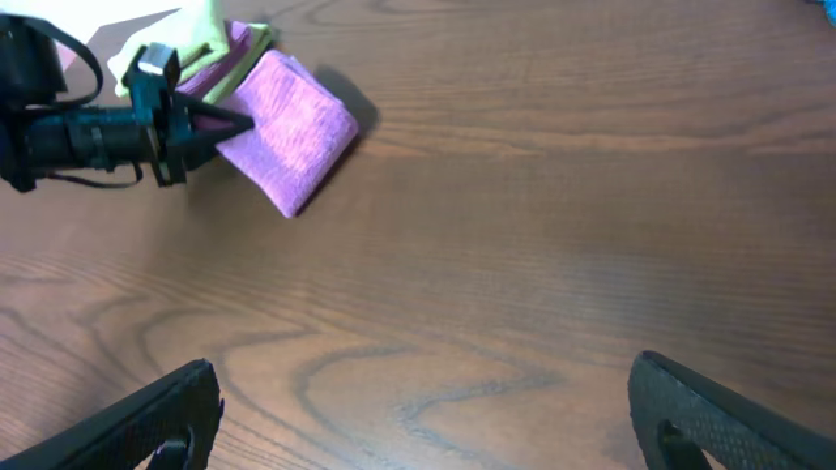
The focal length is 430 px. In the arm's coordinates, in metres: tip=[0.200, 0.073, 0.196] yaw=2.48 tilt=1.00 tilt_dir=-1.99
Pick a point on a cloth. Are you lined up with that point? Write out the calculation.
Cloth: at (285, 152)
Where the gripper would land if lowered vertically: (530, 446)
Offset right in the picture ≈ -0.194 m
Offset up in the picture ≈ 0.258 m
Picture right, in the arm's axes = (cos(yaw), sin(yaw)) = (cos(2.48), sin(2.48)) = (-0.789, 0.614)
Picture up, in the arm's axes = (-sin(yaw), cos(yaw)) = (-0.614, -0.789)
Move = offset right * picture right + offset up * picture up = -0.194 * (-0.789, 0.614) + 0.258 * (-0.614, -0.789) = (-0.005, -0.323) m
Goal = tip + move = (0.200, 0.073) + (-0.005, -0.323) = (0.195, -0.250) m
Length of the move = sqrt((-0.005)^2 + (-0.323)^2) = 0.323 m
Lined up (within 0.02 m)? 0.323 >= 0.02, so no
